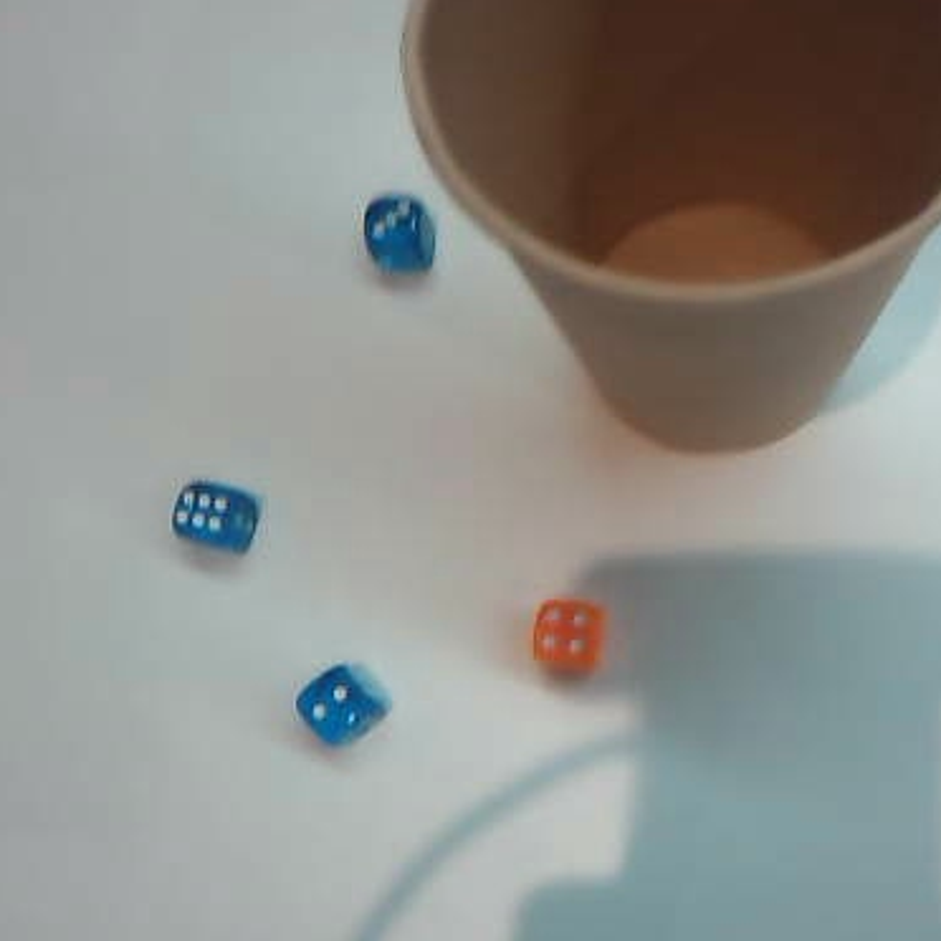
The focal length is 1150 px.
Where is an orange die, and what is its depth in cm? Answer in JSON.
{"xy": [570, 633], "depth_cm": 20.6}
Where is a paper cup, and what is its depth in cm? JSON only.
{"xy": [714, 132], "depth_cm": 20.9}
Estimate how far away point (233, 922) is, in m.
0.21
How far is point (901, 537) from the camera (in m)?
0.22
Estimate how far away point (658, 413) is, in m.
0.20
